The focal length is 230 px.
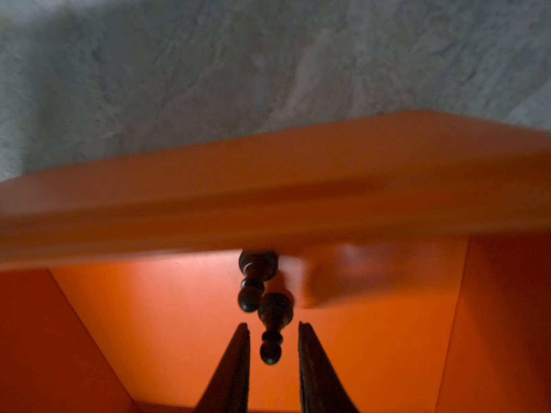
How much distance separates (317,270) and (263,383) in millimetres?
81

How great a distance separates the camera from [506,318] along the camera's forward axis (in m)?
0.07

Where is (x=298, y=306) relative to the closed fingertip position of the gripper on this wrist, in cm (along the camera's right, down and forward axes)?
(1.2, -0.7, 1.0)

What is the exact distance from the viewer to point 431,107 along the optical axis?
71mm

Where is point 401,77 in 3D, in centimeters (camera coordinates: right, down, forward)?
(3.7, -3.6, 6.9)

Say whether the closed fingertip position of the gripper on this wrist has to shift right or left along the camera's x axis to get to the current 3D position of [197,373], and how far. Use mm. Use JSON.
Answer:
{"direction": "left", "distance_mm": 43}

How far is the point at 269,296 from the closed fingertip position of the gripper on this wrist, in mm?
14

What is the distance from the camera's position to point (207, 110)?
0.257 ft

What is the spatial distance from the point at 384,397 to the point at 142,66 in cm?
17.9

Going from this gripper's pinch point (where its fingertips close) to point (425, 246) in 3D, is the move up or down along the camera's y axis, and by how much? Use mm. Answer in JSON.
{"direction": "up", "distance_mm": 36}

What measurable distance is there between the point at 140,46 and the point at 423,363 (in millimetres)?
168

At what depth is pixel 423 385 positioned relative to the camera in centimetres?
11.9

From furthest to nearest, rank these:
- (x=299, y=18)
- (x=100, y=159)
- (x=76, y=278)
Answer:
(x=76, y=278), (x=100, y=159), (x=299, y=18)

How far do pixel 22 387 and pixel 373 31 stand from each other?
7.11 inches

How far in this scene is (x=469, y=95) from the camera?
0.226ft

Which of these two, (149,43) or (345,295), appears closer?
(149,43)

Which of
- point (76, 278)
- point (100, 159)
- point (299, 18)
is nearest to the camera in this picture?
point (299, 18)

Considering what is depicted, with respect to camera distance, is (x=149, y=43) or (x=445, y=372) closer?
(x=149, y=43)

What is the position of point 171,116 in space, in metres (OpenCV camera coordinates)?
(-0.036, -0.029, 0.080)

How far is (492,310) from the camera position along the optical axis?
0.08 meters

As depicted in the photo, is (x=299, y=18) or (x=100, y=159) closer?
(x=299, y=18)

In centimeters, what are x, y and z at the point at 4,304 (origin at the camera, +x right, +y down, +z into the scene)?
(-11.0, 3.7, 9.4)

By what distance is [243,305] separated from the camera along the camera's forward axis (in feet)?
0.25

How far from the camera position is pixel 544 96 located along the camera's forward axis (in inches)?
2.64

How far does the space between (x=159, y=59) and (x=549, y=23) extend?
109 millimetres

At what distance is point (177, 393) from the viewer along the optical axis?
0.475 feet

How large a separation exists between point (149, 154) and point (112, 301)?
78 millimetres
